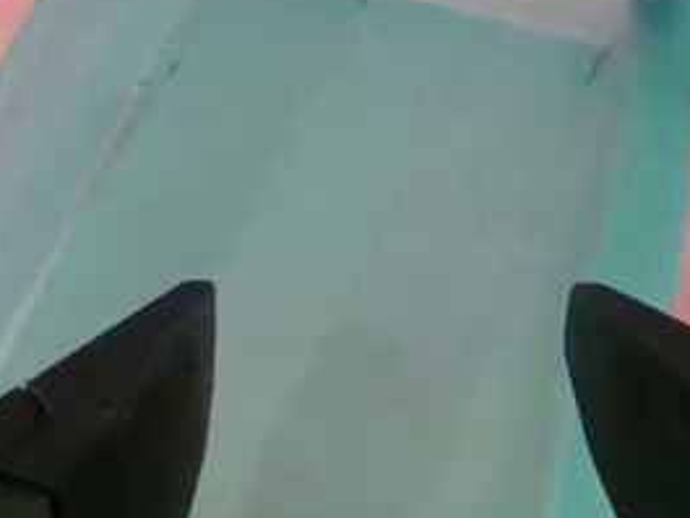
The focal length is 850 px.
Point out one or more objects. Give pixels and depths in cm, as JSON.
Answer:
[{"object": "teal tray", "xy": [352, 126], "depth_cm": 29.7}]

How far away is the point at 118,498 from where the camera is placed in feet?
0.23

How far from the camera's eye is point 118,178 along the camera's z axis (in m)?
0.29

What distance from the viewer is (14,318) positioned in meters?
0.27

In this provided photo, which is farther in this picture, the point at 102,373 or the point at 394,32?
the point at 394,32

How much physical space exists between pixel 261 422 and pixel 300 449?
0.01 meters

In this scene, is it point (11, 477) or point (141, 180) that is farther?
point (141, 180)

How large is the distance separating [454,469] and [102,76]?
0.18 m

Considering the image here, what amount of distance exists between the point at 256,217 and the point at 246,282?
0.91 inches

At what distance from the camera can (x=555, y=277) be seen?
0.27 meters

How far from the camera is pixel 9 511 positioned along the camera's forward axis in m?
0.05

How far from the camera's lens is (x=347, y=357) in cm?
26.5

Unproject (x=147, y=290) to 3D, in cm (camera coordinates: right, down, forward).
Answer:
(-6.4, 1.0, 27.5)

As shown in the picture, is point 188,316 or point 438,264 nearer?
point 188,316

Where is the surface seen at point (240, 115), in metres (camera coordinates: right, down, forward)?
(-0.037, -0.052, 0.299)

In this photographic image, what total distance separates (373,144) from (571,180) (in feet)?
0.22

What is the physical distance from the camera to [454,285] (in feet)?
0.90

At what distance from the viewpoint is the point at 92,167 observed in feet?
0.96
